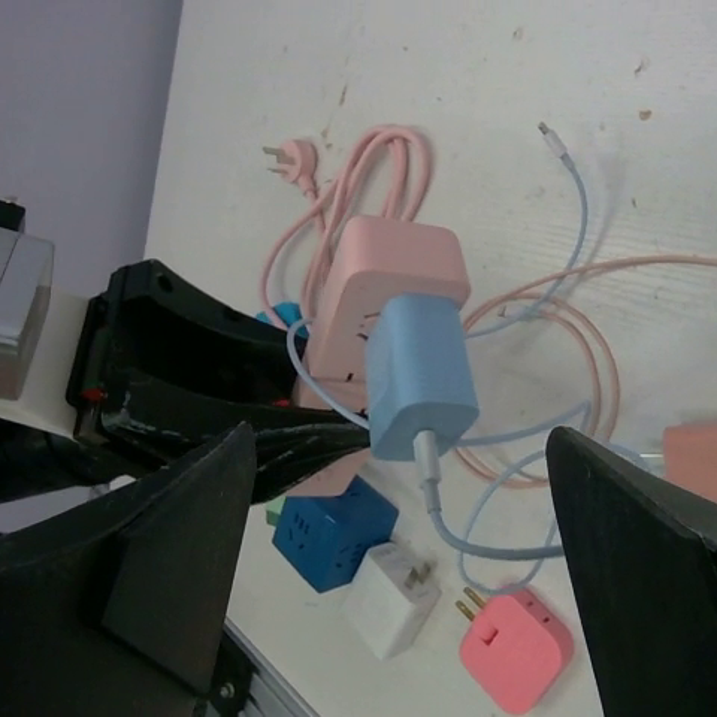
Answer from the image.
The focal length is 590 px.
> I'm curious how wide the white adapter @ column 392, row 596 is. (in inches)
about 2.2 in
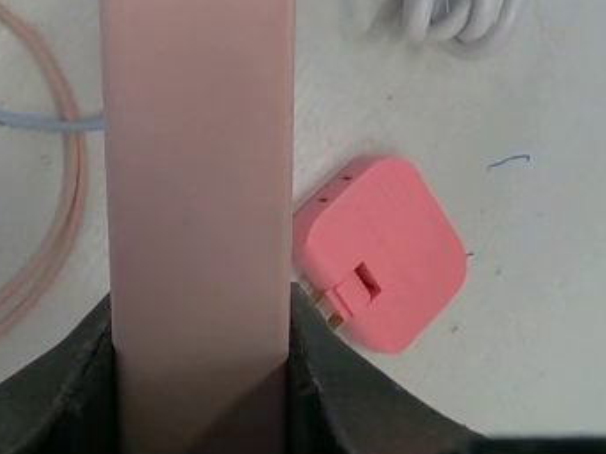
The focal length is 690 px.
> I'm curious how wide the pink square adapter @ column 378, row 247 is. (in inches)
about 2.2 in
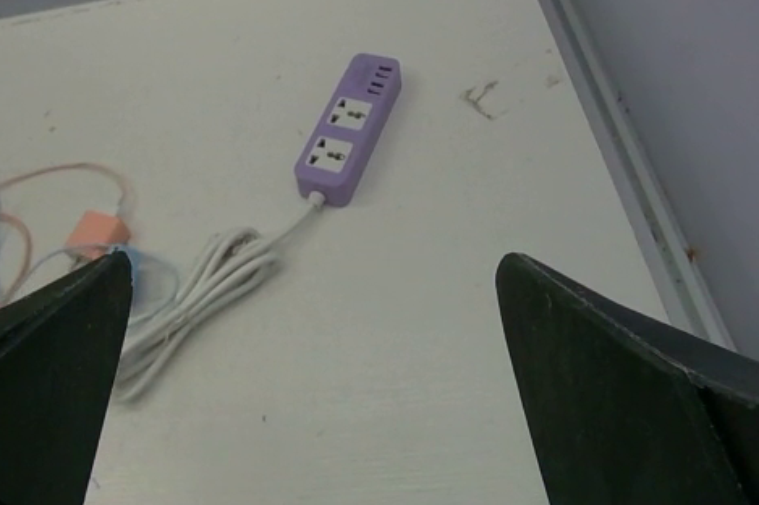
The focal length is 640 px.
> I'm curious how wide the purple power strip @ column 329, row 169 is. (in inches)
about 2.1 in
